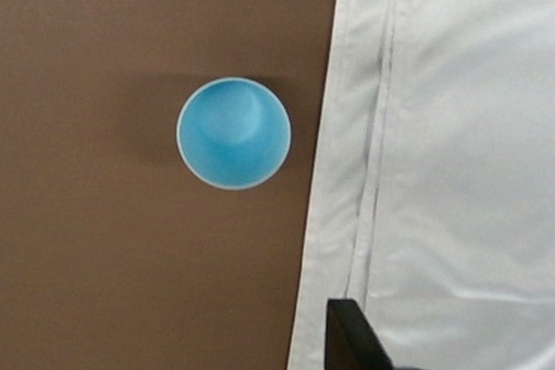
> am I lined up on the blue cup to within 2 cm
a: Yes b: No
b
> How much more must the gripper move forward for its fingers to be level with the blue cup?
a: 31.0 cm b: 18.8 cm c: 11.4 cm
a
